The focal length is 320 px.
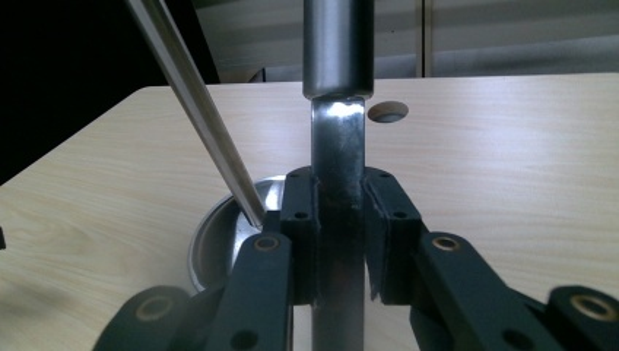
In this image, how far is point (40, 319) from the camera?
0.28 meters

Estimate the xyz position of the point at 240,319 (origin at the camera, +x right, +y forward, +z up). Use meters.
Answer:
(-0.011, 0.049, -0.023)

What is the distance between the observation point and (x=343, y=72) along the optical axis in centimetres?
8.9

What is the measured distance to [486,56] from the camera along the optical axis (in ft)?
4.53

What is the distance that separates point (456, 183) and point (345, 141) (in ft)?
0.74

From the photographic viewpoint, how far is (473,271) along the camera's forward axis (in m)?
0.06

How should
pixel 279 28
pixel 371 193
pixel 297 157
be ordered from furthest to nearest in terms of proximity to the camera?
pixel 279 28
pixel 297 157
pixel 371 193

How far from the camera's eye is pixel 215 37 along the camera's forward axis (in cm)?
163.4

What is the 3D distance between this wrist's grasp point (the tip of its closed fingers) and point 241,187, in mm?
146

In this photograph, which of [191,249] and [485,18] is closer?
[191,249]

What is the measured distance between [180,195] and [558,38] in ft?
4.76

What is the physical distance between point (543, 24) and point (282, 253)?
4.945 ft

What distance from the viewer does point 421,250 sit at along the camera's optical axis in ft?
0.23

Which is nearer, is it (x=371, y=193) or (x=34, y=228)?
(x=371, y=193)

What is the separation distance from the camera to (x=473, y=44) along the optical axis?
50.02 inches

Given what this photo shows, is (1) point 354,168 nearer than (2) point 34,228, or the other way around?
(1) point 354,168

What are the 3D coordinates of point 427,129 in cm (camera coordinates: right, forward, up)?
(12.9, 34.7, 5.0)

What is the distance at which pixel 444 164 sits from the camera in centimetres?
30.1

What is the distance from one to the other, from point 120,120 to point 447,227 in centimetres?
57.5

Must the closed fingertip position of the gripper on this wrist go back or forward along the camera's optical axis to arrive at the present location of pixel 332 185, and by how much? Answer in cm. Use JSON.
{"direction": "back", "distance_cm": 1.8}

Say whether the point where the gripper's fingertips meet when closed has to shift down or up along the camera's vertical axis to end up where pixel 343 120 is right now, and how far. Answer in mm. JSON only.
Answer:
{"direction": "up", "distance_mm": 22}

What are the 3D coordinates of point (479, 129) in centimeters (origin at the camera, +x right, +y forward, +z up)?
(17.6, 32.6, 4.7)

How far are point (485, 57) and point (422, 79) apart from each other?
3.969 feet

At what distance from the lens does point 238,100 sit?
0.52 m

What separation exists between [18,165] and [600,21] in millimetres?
2165

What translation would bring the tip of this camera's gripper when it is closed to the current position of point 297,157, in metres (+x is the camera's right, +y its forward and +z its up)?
(-0.022, 0.253, 0.027)

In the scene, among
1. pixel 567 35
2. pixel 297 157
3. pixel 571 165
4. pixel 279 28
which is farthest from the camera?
pixel 279 28
